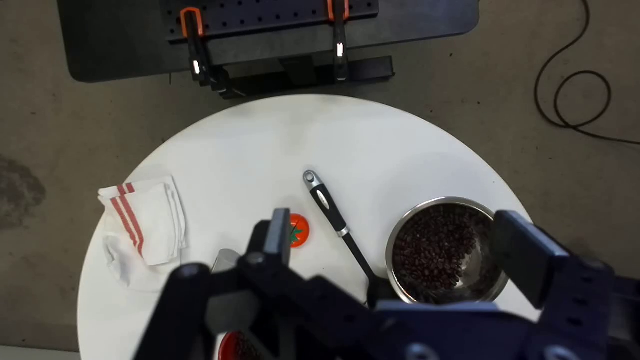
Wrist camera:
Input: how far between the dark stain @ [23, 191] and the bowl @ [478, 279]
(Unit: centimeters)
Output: Roughly 177.8cm
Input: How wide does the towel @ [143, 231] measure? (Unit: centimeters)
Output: Roughly 15.7cm
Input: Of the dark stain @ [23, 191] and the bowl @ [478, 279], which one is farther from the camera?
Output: The dark stain
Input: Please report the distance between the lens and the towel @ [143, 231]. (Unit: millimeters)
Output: Roughly 656mm
